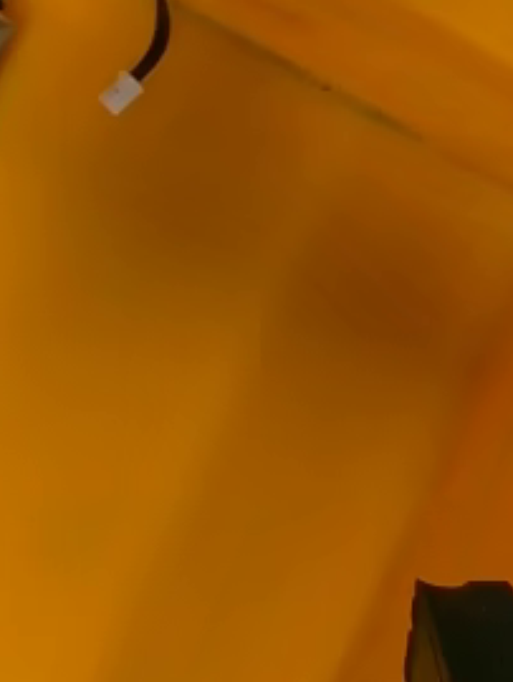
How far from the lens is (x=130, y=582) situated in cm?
23.7

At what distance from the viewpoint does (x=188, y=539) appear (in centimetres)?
23.9

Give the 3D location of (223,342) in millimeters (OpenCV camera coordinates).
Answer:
(-8, 0, 233)

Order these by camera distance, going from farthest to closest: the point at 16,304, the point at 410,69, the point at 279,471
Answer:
1. the point at 279,471
2. the point at 16,304
3. the point at 410,69

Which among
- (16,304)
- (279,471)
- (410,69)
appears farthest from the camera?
(279,471)

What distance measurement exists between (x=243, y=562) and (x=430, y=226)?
9.0 centimetres

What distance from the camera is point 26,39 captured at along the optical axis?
0.209 metres

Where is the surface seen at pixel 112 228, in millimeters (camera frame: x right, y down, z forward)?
(-32, -25, 221)

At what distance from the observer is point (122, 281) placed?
0.224m

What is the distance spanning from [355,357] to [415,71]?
0.074 meters

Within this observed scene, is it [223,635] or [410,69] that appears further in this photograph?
[223,635]

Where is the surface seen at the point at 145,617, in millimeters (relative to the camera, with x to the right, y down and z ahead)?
(-26, 61, 239)

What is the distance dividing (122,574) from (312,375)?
62 millimetres

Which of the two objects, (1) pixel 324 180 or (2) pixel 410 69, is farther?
(1) pixel 324 180

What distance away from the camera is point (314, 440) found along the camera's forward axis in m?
0.243

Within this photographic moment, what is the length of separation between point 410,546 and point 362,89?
0.359 feet

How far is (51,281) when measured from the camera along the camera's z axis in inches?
8.67

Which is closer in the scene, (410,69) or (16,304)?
(410,69)

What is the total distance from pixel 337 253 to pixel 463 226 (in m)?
0.033

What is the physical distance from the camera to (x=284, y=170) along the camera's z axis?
23.0cm

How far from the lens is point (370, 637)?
0.253m

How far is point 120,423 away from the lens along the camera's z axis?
0.230 m

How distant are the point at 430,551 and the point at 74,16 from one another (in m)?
0.149
